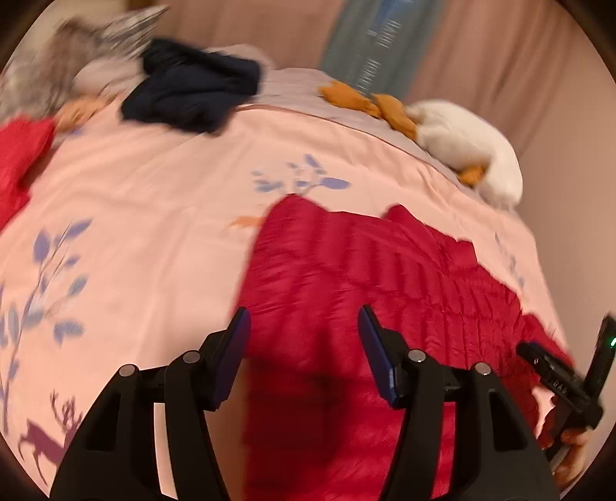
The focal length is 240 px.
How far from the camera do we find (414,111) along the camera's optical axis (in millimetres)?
590

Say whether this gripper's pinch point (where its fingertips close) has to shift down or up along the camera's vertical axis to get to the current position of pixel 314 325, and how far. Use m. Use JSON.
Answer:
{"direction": "down", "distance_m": 0.024}

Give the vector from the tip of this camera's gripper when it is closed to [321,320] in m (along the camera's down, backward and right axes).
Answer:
(0.020, -0.053, 0.013)

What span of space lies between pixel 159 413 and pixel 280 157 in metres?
0.42

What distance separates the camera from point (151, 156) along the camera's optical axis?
0.30 meters

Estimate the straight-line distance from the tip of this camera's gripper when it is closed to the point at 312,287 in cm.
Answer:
6.4

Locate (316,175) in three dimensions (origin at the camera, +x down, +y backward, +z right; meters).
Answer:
(-0.132, -0.402, 0.019)

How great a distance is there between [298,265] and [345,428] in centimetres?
13.6

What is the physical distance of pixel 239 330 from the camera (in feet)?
0.32

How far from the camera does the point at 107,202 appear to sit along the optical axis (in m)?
0.22

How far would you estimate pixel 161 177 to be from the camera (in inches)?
11.09

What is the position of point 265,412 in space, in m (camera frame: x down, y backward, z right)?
(0.110, -0.133, -0.027)

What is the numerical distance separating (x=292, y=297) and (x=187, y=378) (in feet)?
0.41

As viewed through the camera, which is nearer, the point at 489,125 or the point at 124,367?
the point at 124,367

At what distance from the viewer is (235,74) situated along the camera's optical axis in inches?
14.45

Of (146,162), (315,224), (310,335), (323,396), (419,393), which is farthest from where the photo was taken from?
(146,162)

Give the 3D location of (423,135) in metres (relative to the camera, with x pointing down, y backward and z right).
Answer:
(-0.333, -0.567, 0.341)

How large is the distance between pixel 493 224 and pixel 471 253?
34.8 centimetres

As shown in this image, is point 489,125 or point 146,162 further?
point 489,125

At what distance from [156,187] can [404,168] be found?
1.587ft

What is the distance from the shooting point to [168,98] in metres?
0.33

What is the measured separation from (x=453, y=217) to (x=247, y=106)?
52.9 centimetres

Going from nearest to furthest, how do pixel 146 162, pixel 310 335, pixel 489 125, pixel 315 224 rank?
pixel 310 335
pixel 315 224
pixel 146 162
pixel 489 125

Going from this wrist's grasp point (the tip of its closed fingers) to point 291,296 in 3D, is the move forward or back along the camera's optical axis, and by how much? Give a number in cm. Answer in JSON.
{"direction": "forward", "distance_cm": 5.4}

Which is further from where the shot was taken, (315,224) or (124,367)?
(315,224)

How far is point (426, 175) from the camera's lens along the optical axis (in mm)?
485

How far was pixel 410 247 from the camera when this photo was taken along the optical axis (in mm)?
294
